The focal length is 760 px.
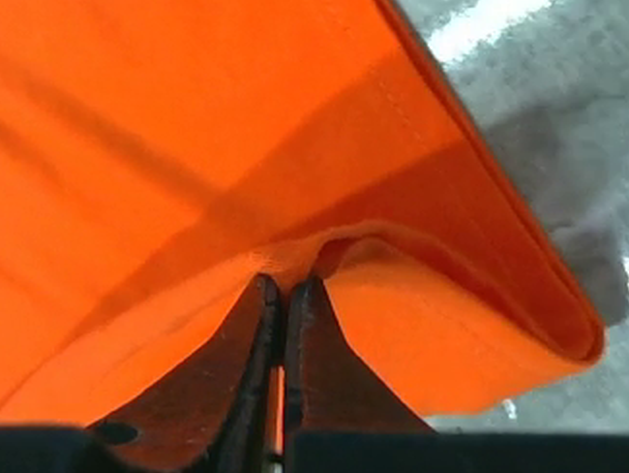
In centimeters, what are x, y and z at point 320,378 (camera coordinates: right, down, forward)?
(0.1, 1.7, 9.3)

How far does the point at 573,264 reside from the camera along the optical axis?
18.4 cm

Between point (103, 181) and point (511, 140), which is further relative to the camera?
point (103, 181)

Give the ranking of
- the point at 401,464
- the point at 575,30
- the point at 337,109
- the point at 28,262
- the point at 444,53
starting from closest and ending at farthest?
the point at 401,464
the point at 575,30
the point at 444,53
the point at 337,109
the point at 28,262

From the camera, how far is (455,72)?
18.2cm

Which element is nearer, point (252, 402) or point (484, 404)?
point (252, 402)

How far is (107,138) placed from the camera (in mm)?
268

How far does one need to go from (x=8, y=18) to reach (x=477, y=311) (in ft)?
0.656

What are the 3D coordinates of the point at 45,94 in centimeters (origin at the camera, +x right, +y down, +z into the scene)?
(-10.0, -5.3, 28.1)

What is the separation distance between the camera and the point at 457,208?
0.637 feet

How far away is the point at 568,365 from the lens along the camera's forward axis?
0.613 ft

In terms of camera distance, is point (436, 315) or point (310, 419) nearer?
point (310, 419)

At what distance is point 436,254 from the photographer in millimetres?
201

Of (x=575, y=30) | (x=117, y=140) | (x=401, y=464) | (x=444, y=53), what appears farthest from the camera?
(x=117, y=140)

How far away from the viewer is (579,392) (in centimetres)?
19.8

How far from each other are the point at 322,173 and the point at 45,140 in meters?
0.131

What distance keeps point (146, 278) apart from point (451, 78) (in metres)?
0.153

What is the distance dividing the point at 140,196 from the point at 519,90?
146 millimetres

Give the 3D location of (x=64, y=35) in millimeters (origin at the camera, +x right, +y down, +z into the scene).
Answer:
(-87, -70, 261)

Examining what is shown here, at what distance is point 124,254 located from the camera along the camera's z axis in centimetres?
29.0

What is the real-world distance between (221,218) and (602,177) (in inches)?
4.88

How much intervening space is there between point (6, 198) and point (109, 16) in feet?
0.398

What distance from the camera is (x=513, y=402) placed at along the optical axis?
21.2cm
